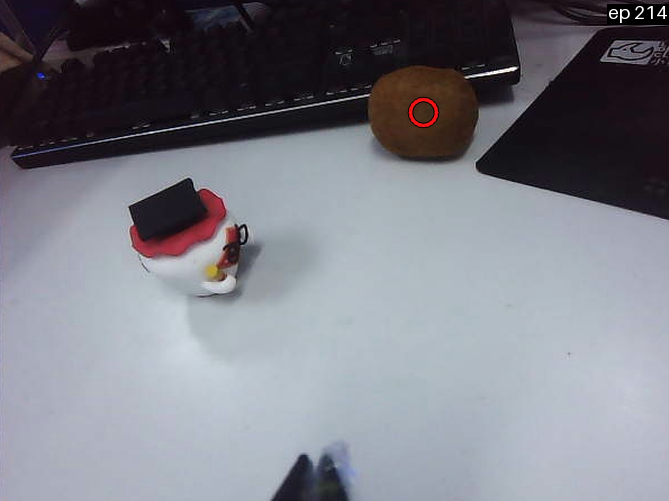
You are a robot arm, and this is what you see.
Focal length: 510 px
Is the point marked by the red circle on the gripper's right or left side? Right
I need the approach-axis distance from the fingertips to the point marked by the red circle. 253 millimetres
